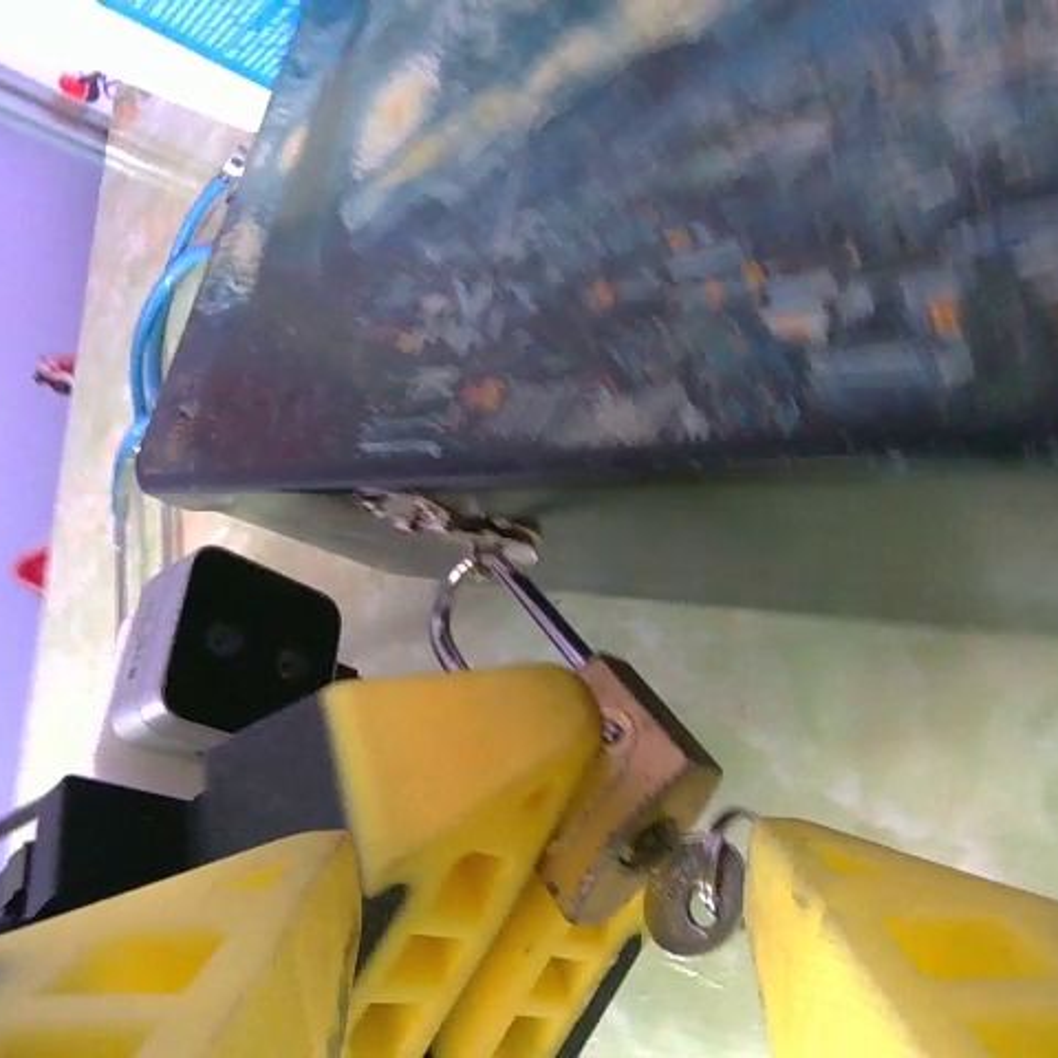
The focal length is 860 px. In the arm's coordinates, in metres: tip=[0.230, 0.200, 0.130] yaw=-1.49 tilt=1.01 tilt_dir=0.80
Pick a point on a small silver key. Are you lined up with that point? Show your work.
Small silver key: at (695, 904)
Where the gripper would land if lowered vertically: (709, 844)
Error right in the picture ≈ -0.002 m
Error up in the picture ≈ -0.007 m
Picture right, in the arm's axes = (cos(yaw), sin(yaw)) = (cos(-1.49), sin(-1.49)) = (0.081, -0.997)
Picture up, in the arm's axes = (-sin(yaw), cos(yaw)) = (0.997, 0.081)
Move = error right * picture right + error up * picture up = -0.002 * (0.081, -0.997) + (-0.007) * (0.997, 0.081) = (-0.007, 0.001) m
New position = tip + move = (0.230, 0.200) + (-0.007, 0.001) = (0.223, 0.201) m
Length of the move = sqrt((-0.007)^2 + 0.001^2) = 0.007 m
Lined up (within 0.02 m)? 0.007 < 0.02, so yes
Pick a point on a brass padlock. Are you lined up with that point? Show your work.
Brass padlock: at (640, 761)
Where the gripper would land if lowered vertically: (709, 844)
Error right in the picture ≈ -0.007 m
Error up in the picture ≈ 0.011 m
Picture right, in the arm's axes = (cos(yaw), sin(yaw)) = (cos(-1.49), sin(-1.49)) = (0.081, -0.997)
Picture up, in the arm's axes = (-sin(yaw), cos(yaw)) = (0.997, 0.081)
Move = error right * picture right + error up * picture up = -0.007 * (0.081, -0.997) + 0.011 * (0.997, 0.081) = (0.010, 0.008) m
New position = tip + move = (0.230, 0.200) + (0.010, 0.008) = (0.240, 0.208) m
Length of the move = sqrt(0.010^2 + 0.008^2) = 0.013 m
Lined up (within 0.02 m)? 0.013 < 0.02, so yes
